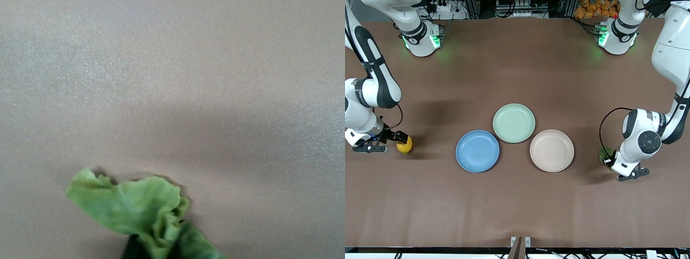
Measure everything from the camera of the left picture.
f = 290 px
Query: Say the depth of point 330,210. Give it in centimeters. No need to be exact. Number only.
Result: 15
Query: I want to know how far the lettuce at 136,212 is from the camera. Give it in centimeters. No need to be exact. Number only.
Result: 14
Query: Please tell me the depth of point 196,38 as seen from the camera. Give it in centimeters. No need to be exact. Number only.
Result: 14
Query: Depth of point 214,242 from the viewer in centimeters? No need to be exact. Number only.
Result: 15
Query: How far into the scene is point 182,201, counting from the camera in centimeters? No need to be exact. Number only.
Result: 15
